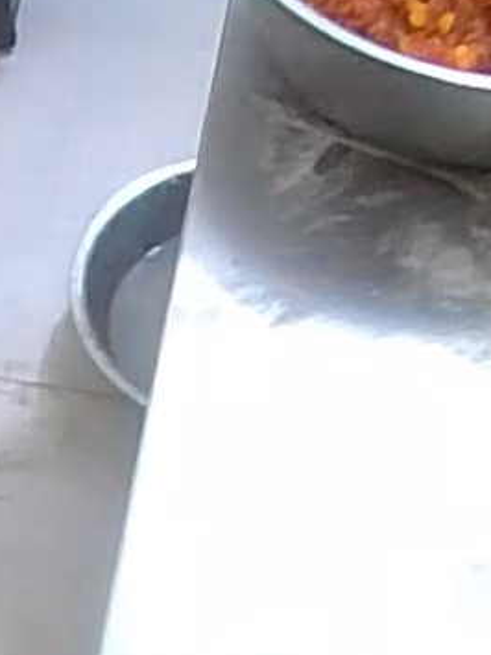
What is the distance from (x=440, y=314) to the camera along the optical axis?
538mm

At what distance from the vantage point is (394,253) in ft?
1.804

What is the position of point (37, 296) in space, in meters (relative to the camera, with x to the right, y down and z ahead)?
(-0.240, -0.036, 1.428)

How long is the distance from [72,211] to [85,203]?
0.062ft

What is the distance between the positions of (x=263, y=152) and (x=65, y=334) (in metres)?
0.828

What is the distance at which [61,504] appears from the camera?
133.8 cm

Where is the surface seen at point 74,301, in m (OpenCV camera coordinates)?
(-0.189, -0.028, 1.366)

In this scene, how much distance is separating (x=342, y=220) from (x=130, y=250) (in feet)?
2.785

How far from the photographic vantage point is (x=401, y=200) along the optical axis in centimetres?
57.1

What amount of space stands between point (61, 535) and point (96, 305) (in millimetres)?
254

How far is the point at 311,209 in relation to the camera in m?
0.570

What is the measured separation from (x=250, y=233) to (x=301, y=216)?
27mm

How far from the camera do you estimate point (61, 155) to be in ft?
5.079

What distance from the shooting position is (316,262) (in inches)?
21.63

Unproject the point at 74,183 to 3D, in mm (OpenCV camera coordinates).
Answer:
(-209, -175, 1515)

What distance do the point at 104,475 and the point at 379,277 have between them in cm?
85.1

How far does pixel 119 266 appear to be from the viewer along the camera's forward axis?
1370mm

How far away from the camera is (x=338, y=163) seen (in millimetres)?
582
